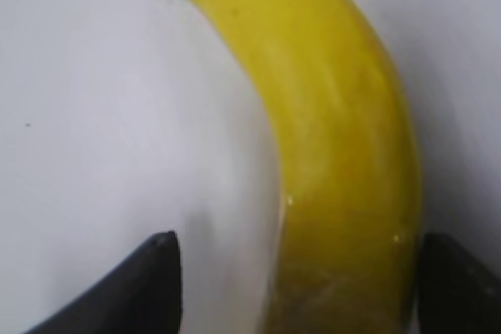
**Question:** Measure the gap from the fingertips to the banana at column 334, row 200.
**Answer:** 2.5 centimeters.

